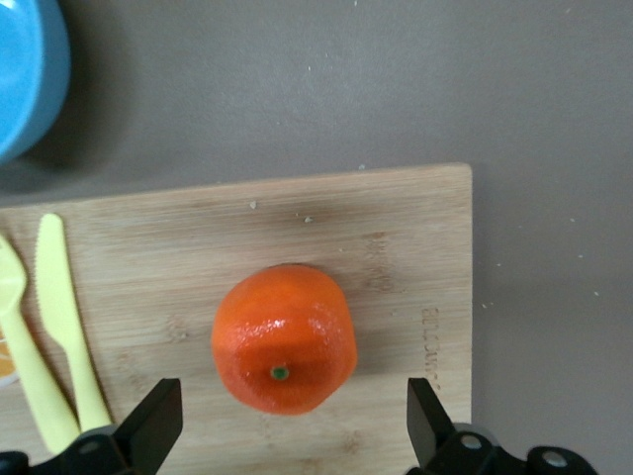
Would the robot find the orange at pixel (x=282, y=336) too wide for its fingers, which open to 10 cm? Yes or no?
No.
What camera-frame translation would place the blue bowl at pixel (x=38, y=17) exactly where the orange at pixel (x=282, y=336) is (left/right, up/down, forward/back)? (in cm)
Right by 9.4 cm, down by 13.1 cm and forward by 2.1 cm.
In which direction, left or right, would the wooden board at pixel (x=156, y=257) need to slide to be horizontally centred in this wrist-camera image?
Right.
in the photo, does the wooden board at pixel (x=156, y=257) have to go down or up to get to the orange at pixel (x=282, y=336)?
Down.
